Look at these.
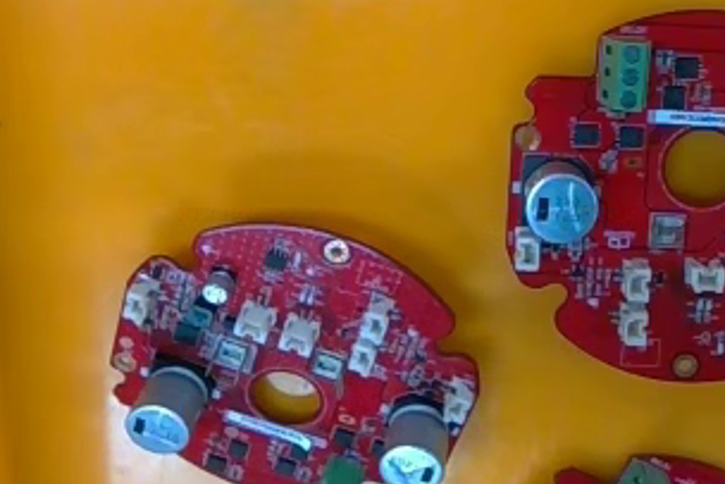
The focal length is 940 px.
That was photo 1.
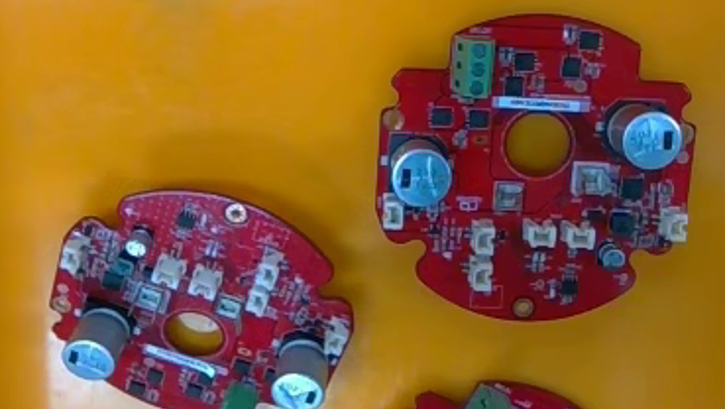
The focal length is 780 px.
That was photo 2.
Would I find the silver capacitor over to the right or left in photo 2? Left
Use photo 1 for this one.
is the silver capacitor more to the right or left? Left
